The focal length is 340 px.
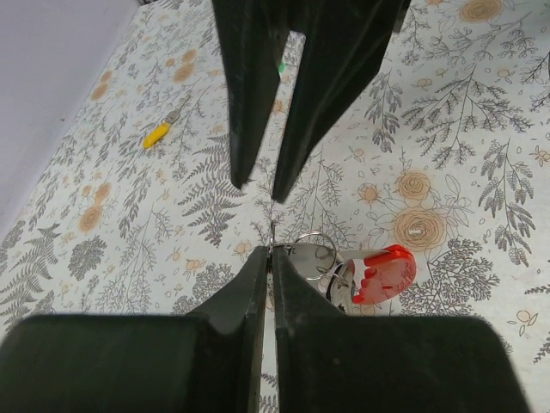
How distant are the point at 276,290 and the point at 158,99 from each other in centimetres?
50.1

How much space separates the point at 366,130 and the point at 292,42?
7.73 inches

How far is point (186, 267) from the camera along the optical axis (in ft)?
1.145

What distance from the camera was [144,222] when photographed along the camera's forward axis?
1.327 feet

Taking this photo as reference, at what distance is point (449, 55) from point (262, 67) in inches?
11.71

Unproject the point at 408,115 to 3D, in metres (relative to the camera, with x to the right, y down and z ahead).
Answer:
(0.128, -0.092, 0.324)

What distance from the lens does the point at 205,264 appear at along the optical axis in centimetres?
34.0

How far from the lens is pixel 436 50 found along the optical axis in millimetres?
347

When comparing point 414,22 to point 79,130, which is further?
point 79,130

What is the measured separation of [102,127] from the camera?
0.549m

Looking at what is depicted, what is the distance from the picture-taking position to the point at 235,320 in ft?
0.235

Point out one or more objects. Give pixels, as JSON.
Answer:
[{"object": "keyring", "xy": [306, 255]}, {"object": "red fob", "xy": [384, 274]}]

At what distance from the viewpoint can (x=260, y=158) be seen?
376mm

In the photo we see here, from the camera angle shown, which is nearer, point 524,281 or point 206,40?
point 524,281

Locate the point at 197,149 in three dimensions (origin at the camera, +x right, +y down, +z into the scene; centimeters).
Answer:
(-10.2, -7.9, 42.8)

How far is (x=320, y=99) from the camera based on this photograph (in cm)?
11.1

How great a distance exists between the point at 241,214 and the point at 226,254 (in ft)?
0.146

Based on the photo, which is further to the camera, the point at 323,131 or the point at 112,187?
the point at 112,187
